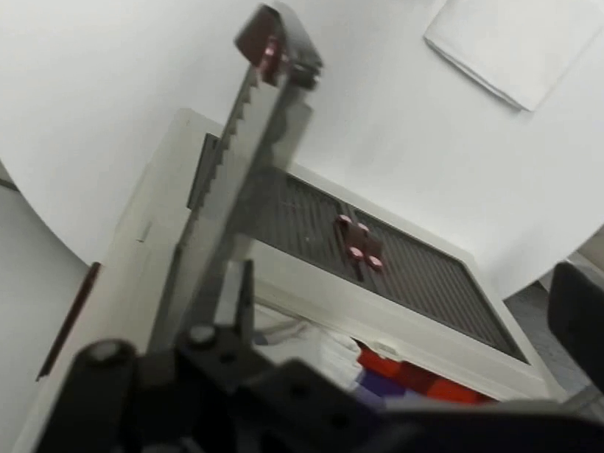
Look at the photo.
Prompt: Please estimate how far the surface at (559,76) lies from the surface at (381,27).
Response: Around 23.2cm.

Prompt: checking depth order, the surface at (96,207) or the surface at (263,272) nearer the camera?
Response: The surface at (263,272).

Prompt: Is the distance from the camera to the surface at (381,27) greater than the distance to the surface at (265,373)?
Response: Yes.

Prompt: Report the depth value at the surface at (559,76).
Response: Around 67.0cm.

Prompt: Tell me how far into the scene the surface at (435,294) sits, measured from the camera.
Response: Around 62.0cm.

